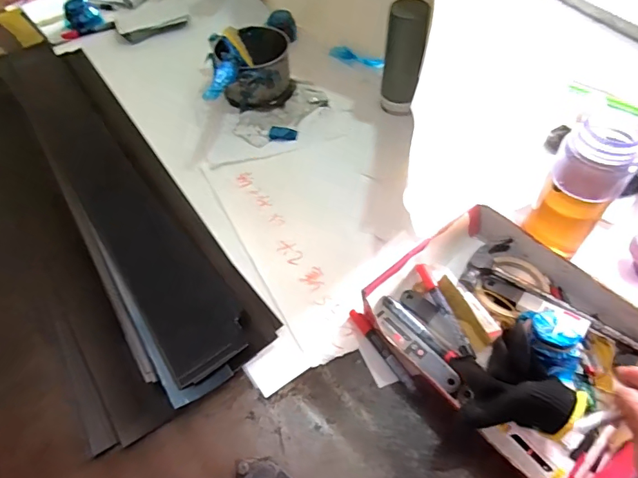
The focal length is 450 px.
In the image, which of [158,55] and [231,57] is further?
[158,55]

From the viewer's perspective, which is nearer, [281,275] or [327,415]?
[327,415]

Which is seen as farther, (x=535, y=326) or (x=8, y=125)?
(x=8, y=125)

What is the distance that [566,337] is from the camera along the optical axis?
1.624 feet

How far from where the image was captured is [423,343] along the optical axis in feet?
1.80

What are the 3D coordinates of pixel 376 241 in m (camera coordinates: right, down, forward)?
(0.085, 0.003, 0.670)

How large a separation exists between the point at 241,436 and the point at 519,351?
322 millimetres

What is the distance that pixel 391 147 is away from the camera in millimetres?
771

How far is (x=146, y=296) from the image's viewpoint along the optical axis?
60.1cm

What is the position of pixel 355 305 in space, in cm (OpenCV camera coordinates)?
(4.8, 8.9, 60.5)

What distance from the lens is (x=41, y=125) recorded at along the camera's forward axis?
2.617 feet

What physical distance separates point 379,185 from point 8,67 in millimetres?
835

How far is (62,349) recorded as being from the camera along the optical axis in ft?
1.86

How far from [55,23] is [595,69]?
3.815 ft

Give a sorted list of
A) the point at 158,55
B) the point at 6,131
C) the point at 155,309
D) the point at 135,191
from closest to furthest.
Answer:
the point at 155,309
the point at 135,191
the point at 6,131
the point at 158,55

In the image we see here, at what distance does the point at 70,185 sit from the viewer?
0.70m

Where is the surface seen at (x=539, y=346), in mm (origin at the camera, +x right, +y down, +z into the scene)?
(244, 120, 503)

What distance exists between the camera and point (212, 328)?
56.3cm

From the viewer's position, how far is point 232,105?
0.86 meters

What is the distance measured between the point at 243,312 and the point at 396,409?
220mm

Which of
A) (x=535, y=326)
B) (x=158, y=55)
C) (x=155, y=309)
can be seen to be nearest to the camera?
(x=535, y=326)

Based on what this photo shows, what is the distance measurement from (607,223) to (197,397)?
0.61m

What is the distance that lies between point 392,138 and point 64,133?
0.57 meters
